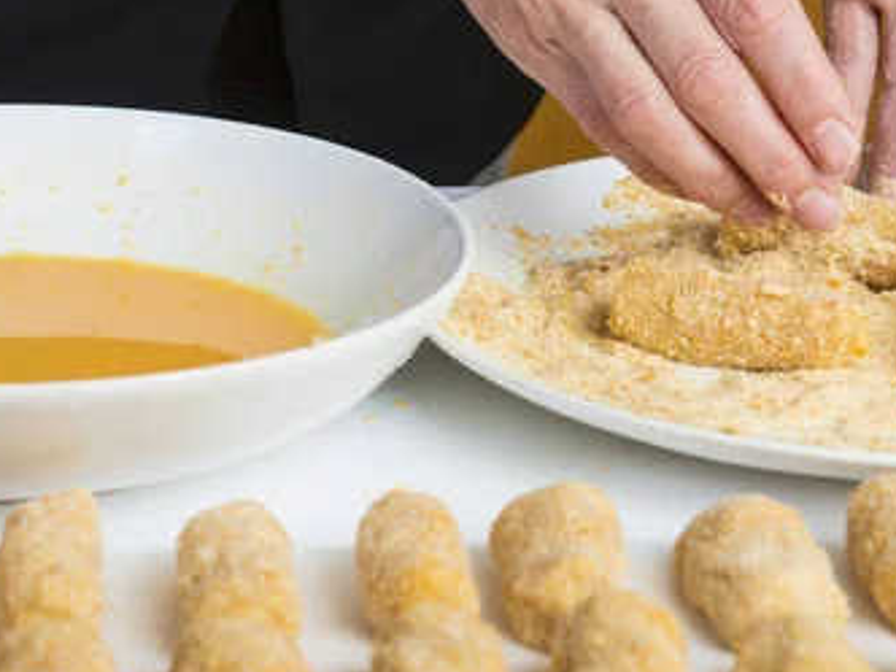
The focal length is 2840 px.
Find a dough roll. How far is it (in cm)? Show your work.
Location: (735, 317)
Endpoints: (611, 300), (867, 336)
Size in the image = sqrt((867 - 611)**2 + (336 - 300)**2) = 259 px
Actual size ~ 6.8 cm
Distance from the camera = focal length * actual size / size in the image = 2840 * 6.8 / 259 = 74.6 cm
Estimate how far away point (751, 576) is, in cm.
61.8
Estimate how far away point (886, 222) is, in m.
0.80
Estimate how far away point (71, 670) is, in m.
0.57
